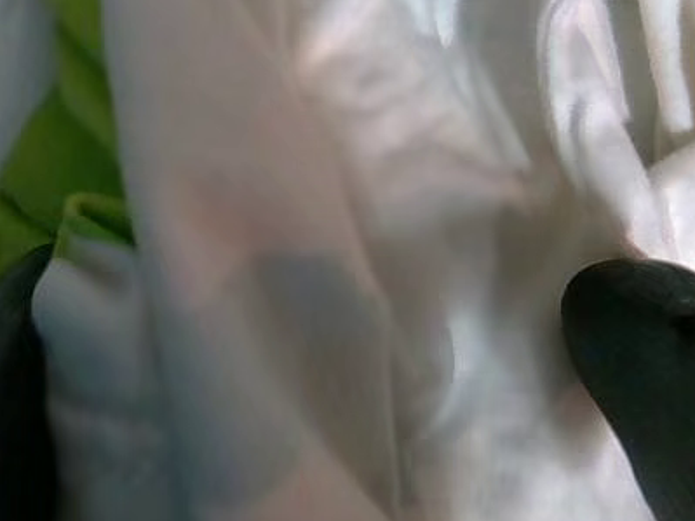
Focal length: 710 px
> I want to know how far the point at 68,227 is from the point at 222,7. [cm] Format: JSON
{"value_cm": 3.3}
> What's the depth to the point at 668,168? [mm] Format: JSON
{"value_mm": 109}
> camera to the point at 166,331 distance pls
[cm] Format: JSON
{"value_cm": 6.9}
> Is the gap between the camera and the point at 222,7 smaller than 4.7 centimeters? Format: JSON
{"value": false}
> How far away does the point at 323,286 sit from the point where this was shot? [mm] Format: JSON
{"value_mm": 78}
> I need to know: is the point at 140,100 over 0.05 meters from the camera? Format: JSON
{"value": true}
